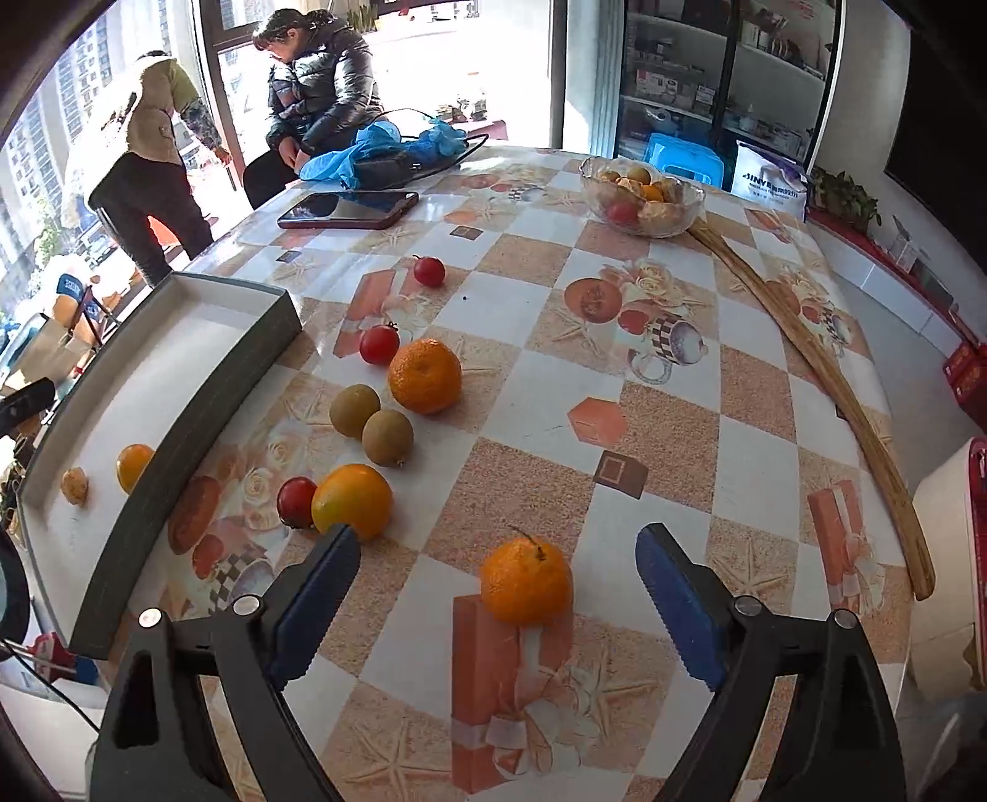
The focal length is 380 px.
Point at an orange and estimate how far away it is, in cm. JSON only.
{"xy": [426, 371], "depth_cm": 17.8}
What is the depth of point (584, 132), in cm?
111.3
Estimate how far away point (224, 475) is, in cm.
17.8
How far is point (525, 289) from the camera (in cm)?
25.7
